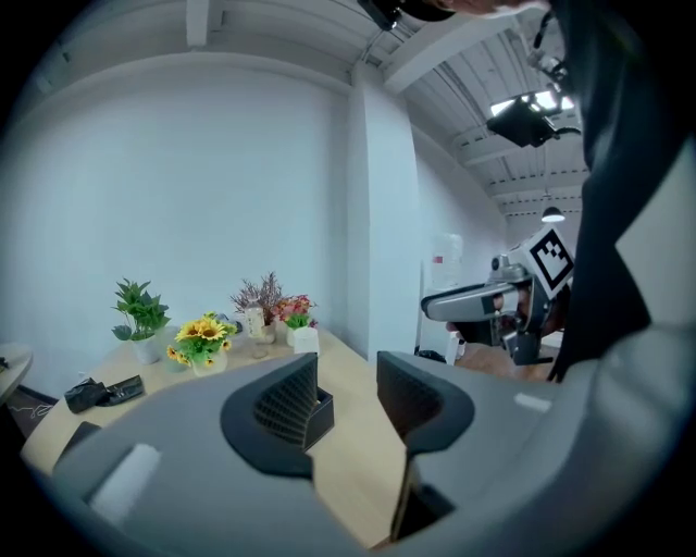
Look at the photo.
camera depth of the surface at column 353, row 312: 115.0 cm
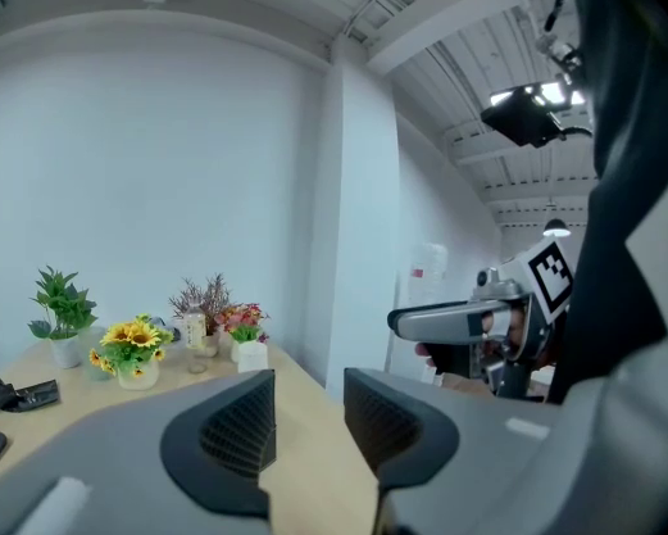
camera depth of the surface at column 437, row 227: 223.4 cm
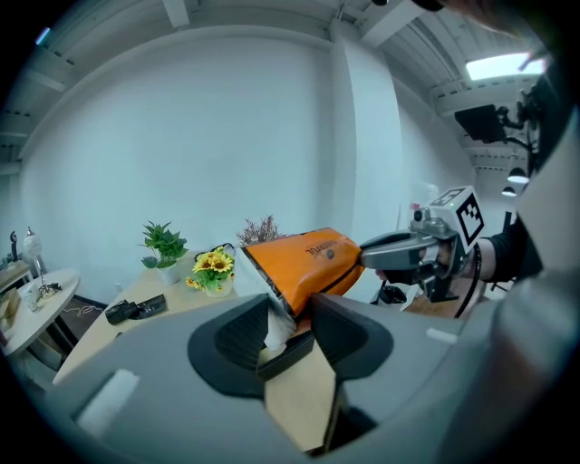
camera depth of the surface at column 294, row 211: 104.4 cm
